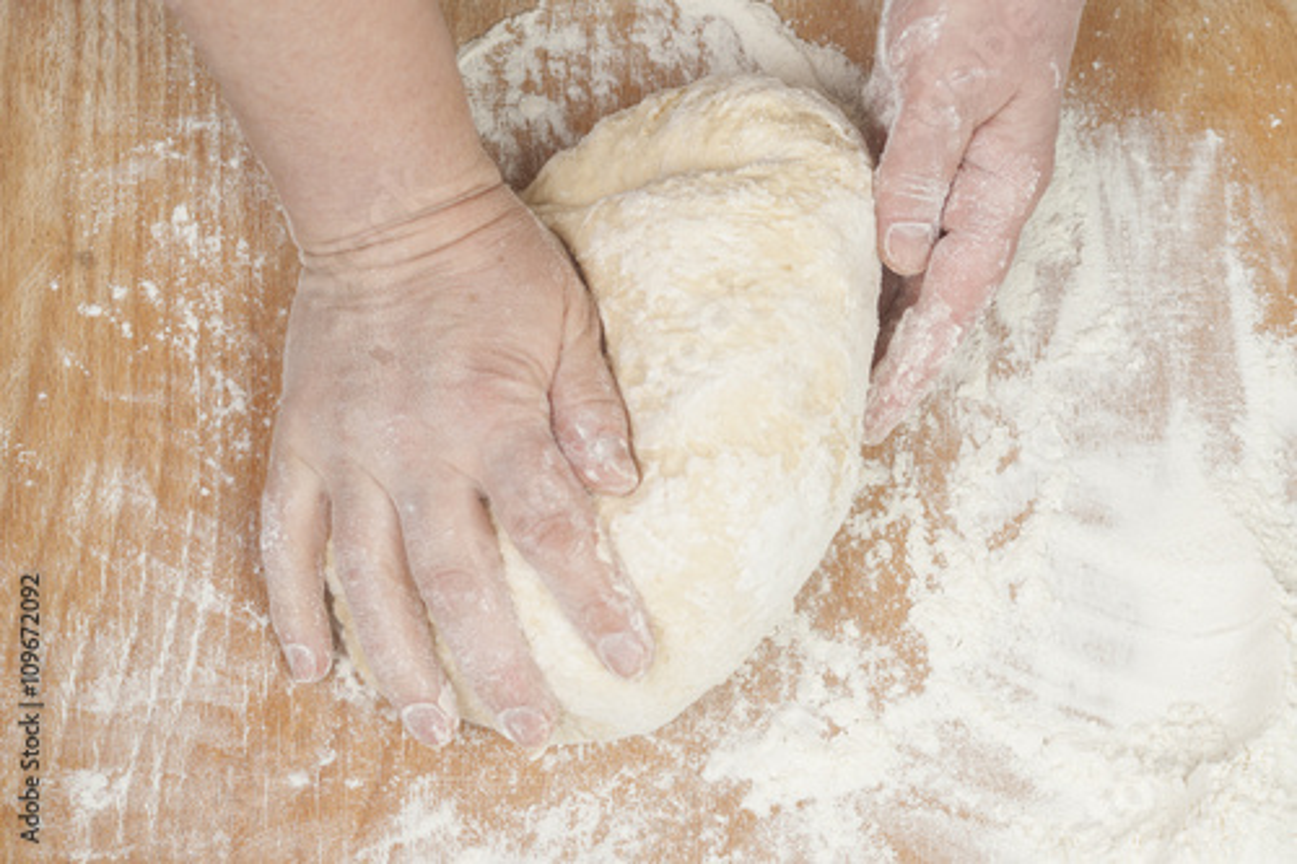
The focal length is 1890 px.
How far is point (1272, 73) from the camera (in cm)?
76.4
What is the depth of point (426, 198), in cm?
64.4
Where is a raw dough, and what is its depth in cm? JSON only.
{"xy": [714, 374], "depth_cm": 63.4}
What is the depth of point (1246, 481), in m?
0.704
